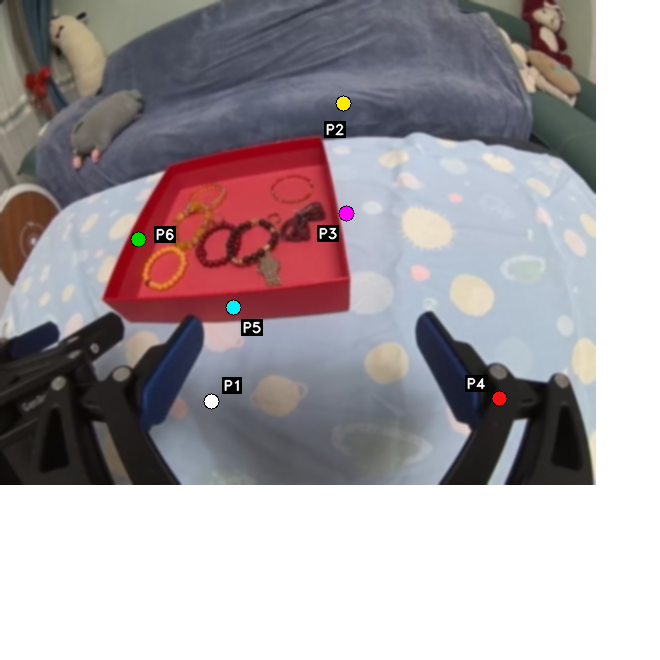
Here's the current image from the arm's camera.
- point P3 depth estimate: 30.2cm
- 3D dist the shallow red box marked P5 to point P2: 76.6cm
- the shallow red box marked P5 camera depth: 20.8cm
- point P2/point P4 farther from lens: point P2
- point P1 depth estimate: 18.0cm
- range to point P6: 28.2cm
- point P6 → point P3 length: 25.6cm
